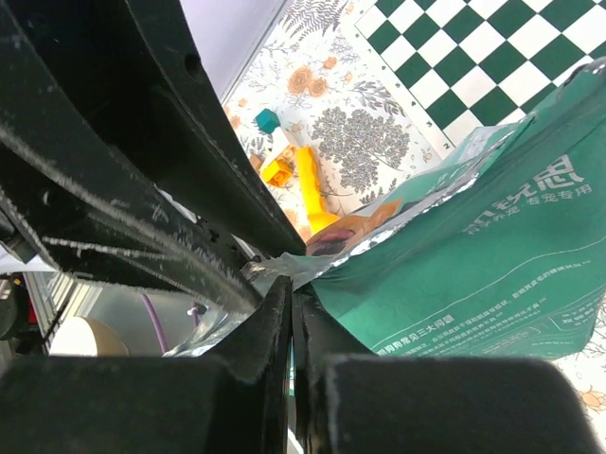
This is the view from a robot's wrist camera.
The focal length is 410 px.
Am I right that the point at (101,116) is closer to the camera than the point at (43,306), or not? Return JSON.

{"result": true}

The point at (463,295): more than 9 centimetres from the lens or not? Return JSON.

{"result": true}

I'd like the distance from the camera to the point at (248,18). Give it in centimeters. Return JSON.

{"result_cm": 74.2}

